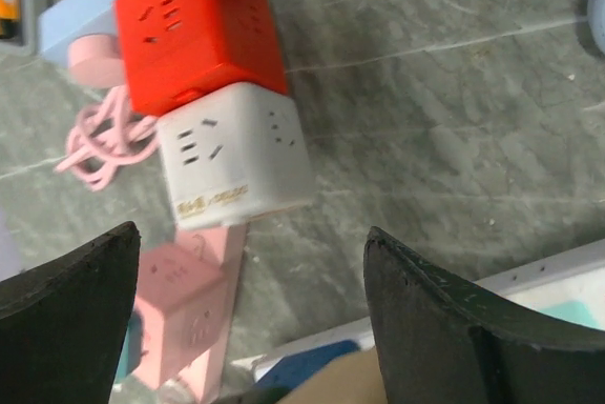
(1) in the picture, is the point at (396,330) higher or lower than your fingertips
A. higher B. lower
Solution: B. lower
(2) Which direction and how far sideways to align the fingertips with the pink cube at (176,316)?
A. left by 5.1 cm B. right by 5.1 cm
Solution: A. left by 5.1 cm
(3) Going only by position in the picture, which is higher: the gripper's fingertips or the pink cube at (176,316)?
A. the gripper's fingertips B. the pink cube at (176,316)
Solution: A. the gripper's fingertips
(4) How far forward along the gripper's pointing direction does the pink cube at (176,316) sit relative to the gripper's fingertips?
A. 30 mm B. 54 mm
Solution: A. 30 mm
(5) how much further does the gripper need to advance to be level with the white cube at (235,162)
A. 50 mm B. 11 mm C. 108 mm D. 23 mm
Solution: A. 50 mm
